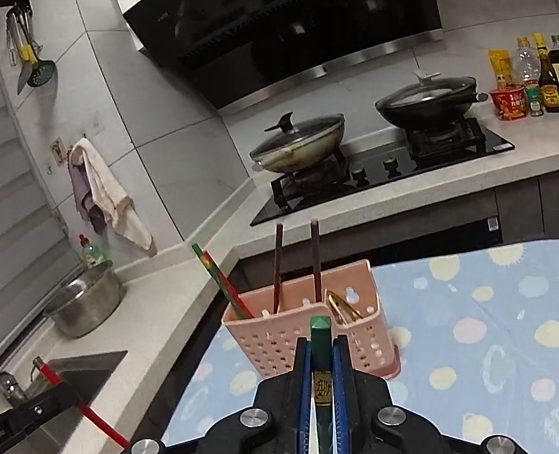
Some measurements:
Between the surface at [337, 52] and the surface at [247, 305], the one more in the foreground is the surface at [247, 305].
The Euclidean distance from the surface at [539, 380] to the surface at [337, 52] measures 114.6 centimeters.
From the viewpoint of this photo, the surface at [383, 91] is 119.9 centimeters away.
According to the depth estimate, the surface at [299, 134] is 101.3 centimeters from the camera.
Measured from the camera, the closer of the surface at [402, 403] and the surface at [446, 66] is the surface at [402, 403].
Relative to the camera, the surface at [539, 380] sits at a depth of 28.0 centimeters.
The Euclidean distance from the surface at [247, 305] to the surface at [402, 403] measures 23.5 centimeters.
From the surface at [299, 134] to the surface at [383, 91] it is 43.7 centimeters.
